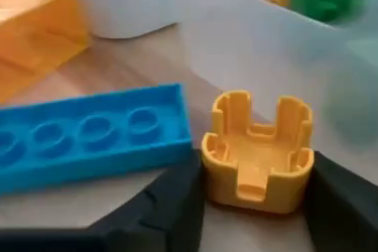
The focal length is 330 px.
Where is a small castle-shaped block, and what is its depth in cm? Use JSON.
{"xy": [257, 149], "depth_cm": 10.9}
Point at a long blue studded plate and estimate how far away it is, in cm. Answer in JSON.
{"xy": [41, 152], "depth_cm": 10.5}
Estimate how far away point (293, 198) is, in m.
0.093
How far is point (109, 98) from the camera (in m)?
0.119
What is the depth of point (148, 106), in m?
0.120
